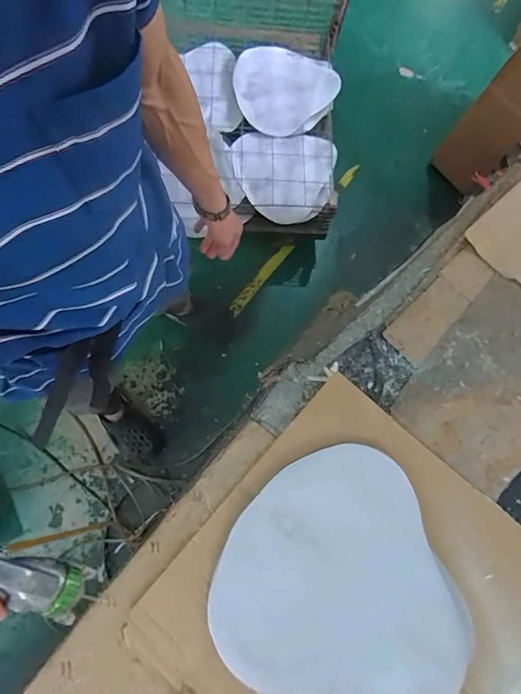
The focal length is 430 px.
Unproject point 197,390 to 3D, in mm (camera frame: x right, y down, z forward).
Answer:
(-210, 144, 1437)

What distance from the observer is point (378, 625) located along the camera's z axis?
565 millimetres

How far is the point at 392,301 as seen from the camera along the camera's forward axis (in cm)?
79.9

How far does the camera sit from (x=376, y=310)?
31.20 inches

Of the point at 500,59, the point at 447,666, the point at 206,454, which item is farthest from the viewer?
the point at 500,59

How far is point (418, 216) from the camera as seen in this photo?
1666 mm

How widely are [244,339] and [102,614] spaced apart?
3.227 ft

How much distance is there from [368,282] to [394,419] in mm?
948

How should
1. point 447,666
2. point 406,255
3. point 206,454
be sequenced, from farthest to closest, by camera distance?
point 406,255 > point 206,454 > point 447,666

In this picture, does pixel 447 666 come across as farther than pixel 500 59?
No

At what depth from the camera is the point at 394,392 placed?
2.412 ft

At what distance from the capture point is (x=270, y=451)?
69.4 cm

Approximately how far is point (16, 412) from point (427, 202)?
5.421ft

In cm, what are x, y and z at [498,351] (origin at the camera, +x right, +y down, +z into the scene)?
(41.6, 0.7, 75.3)

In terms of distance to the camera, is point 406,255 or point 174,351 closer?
point 174,351

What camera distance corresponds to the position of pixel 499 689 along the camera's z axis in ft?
2.00

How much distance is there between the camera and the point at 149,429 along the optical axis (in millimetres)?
1409

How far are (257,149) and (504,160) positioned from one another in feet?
2.43

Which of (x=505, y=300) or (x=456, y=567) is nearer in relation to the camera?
(x=456, y=567)

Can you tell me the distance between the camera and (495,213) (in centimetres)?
84.2

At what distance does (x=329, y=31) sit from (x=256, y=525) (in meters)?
1.69

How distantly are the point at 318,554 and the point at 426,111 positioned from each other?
1891 millimetres

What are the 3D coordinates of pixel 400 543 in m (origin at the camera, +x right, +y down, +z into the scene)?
(0.193, 0.270, 0.593)
